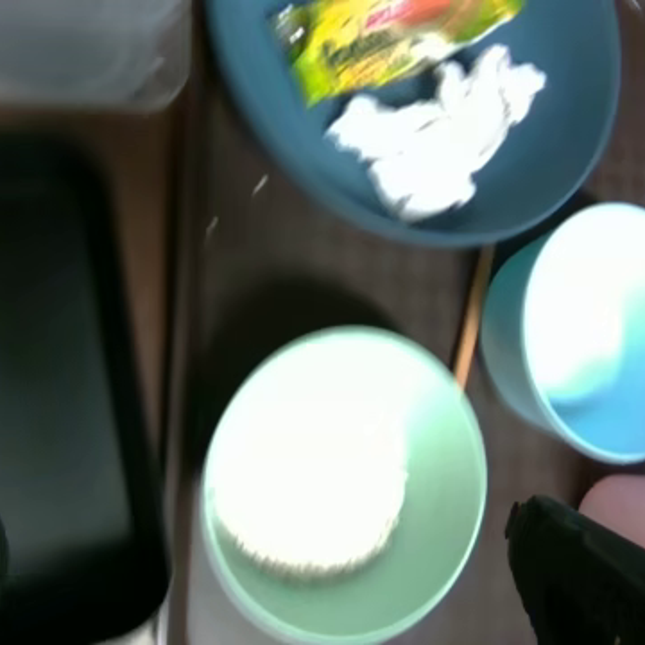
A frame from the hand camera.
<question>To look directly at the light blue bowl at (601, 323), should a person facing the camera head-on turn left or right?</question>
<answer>Left.</answer>
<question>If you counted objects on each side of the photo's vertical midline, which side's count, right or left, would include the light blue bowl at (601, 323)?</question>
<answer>Right.</answer>
